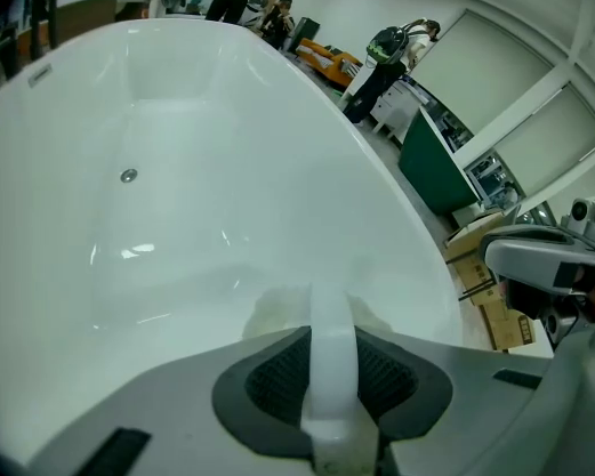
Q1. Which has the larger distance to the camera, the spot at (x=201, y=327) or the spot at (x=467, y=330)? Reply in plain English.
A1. The spot at (x=467, y=330), it's more distant.

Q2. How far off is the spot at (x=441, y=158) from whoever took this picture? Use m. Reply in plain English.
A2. Depth: 1.389 m.

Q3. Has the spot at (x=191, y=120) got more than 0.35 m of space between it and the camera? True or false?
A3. True

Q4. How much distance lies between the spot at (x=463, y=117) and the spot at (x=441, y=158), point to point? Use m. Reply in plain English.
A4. Roughly 1.136 m in a straight line.

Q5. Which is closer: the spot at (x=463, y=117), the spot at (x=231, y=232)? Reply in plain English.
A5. The spot at (x=231, y=232) is nearer.

